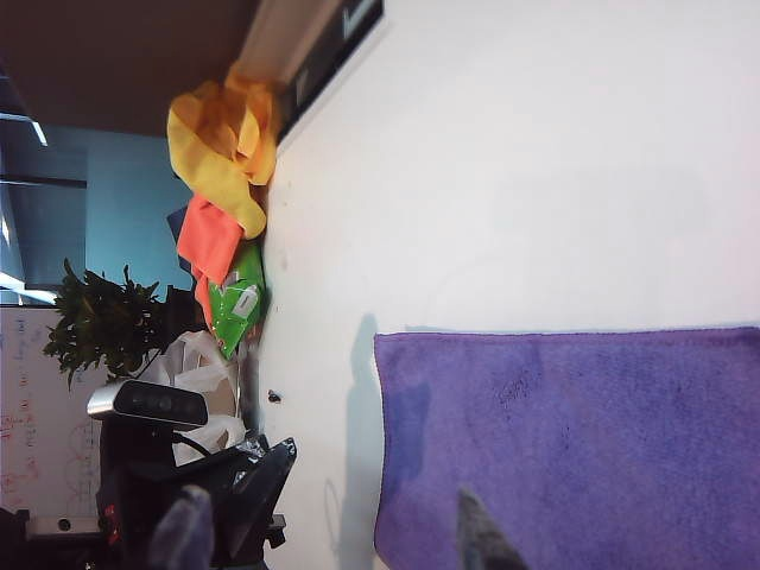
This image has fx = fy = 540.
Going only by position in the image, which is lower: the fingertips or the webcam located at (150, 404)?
the fingertips
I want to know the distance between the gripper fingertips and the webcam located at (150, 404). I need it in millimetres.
around 289 mm
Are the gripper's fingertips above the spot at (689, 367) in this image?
no
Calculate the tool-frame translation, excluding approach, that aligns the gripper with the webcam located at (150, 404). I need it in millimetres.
145 mm left and 164 mm down
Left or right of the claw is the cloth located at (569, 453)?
right
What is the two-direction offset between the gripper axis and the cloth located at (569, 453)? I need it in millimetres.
82 mm right and 95 mm down
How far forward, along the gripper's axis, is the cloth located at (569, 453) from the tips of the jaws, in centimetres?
around 9 cm
